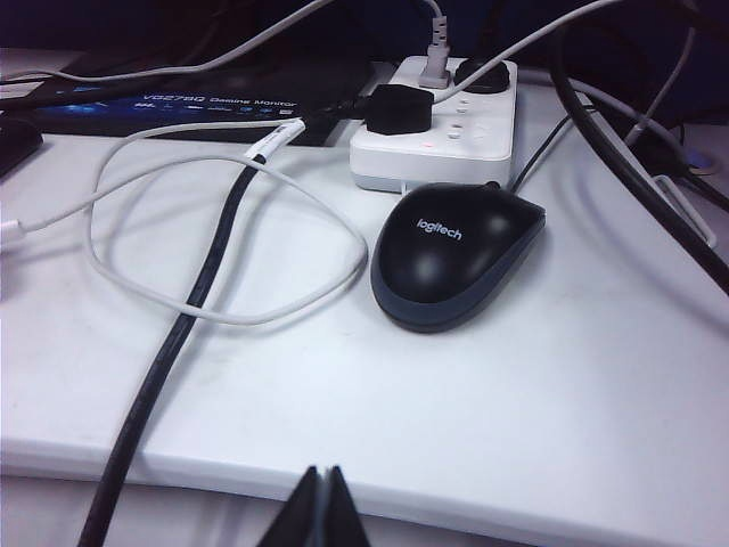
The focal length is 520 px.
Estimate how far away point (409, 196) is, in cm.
24.2
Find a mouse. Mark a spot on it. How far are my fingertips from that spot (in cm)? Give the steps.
Where the fingertips would meet: at (322, 473), depth ≈ 9.6 cm
Mouse: at (453, 239), depth ≈ 21.0 cm
Forward = object depth - fingertip depth = 21.0 - 9.6 = 11.4 cm
Right of the fingertips ≈ 4.3 cm
Down from the fingertips ≈ -5.0 cm
Total distance = √(forward² + right² + down²) = √(11.4² + 4.3² + (-5.0)²) = 13.2 cm
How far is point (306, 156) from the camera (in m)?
0.340
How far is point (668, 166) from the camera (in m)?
0.435
